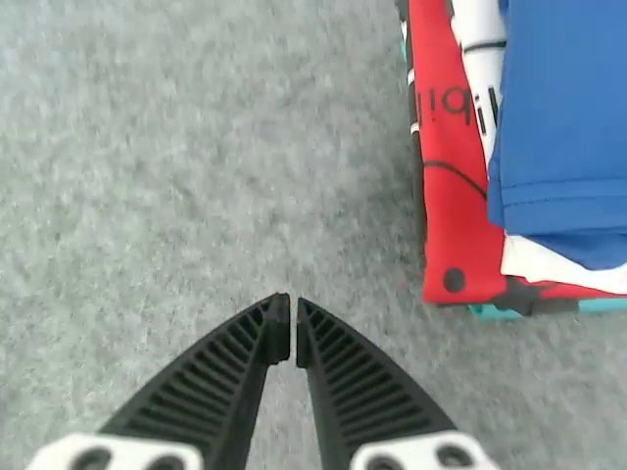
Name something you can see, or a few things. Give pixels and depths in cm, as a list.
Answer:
- blue shirt (564, 107): 15.5 cm

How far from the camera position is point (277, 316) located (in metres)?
0.120

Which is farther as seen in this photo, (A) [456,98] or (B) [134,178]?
(B) [134,178]

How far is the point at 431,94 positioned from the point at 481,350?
0.411 ft

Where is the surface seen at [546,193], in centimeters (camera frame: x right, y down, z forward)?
(7.9, -1.5, 15.8)

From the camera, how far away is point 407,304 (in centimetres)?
22.6

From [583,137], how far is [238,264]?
0.166 metres

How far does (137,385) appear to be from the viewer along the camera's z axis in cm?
22.8

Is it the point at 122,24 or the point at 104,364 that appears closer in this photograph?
the point at 104,364

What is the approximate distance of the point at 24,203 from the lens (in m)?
0.249

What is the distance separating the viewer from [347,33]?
252 mm

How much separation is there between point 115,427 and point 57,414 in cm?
18.8

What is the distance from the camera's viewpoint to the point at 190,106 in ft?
0.828

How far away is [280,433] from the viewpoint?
0.219 metres

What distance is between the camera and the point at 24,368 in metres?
0.233

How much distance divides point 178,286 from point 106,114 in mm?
110

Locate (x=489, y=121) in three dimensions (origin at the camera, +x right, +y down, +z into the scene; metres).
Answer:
(0.069, -0.047, 0.184)

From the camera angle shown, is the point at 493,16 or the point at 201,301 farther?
the point at 201,301
